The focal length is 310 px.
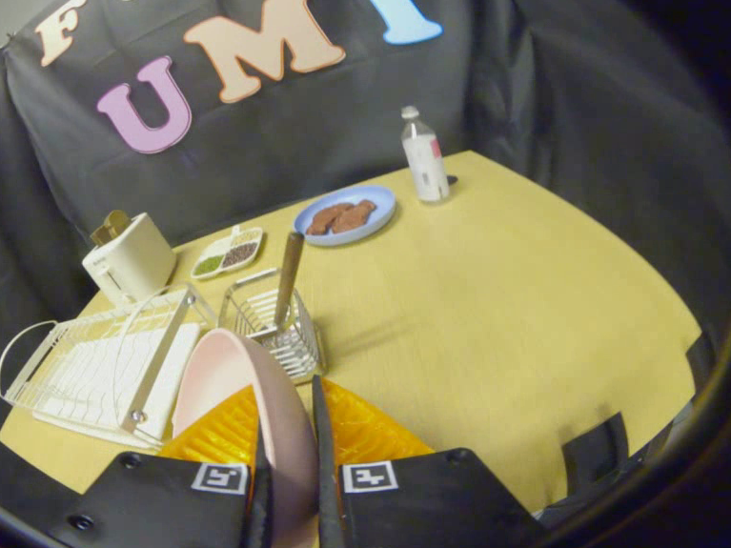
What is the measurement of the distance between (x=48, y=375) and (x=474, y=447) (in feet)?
2.509

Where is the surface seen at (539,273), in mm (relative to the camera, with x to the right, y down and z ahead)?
(218, 1, 344)

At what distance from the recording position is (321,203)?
64.3 centimetres

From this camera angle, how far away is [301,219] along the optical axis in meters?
0.606

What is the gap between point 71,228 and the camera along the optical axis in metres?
0.736

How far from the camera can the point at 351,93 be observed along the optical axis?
679 millimetres

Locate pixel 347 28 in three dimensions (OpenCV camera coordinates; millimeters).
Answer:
(3, -717, 557)

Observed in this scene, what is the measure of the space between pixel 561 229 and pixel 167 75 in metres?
1.010

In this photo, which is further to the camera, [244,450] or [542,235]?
[542,235]

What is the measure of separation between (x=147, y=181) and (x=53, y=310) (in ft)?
1.944

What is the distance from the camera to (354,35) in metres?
0.572

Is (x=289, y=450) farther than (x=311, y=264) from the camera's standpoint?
No

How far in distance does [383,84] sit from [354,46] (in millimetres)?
145

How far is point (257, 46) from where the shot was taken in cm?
56.4

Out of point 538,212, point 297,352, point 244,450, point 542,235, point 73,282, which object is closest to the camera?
point 244,450

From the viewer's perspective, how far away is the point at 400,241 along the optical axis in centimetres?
48.2

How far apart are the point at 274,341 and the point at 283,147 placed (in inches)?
26.57

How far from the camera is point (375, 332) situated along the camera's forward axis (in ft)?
1.120

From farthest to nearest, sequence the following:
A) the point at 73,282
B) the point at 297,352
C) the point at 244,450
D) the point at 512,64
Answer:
the point at 73,282 > the point at 512,64 > the point at 297,352 > the point at 244,450

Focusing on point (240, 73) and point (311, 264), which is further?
point (240, 73)

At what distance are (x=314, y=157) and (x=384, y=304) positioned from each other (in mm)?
595

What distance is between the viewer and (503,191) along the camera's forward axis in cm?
52.7

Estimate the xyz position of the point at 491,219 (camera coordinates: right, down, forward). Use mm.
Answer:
(204, -94, 464)
